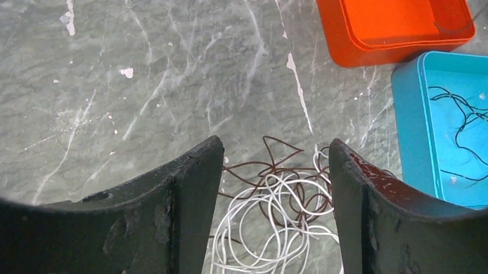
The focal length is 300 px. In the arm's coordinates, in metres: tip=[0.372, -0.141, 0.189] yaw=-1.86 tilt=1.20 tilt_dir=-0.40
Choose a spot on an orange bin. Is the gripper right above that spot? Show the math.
Orange bin: pixel (392, 6)
Where the gripper would land: (233, 173)
Error right in the picture ≈ 0.206 m
Error up in the picture ≈ 0.239 m
Picture right, in the arm's axes = (cos(yaw), sin(yaw)) = (cos(-1.86), sin(-1.86)) = (-0.285, -0.958)
Picture up, in the arm's axes = (-sin(yaw), cos(yaw)) = (0.958, -0.285)
Move = error right * picture right + error up * picture up = 0.206 * (-0.285, -0.958) + 0.239 * (0.958, -0.285) = (0.170, -0.265) m
New position = tip + move = (0.372, -0.141) + (0.170, -0.265) = (0.542, -0.406) m
Length of the move = sqrt(0.170^2 + (-0.265)^2) = 0.315 m
Lined up (within 0.02 m)? 0.315 >= 0.02, so no
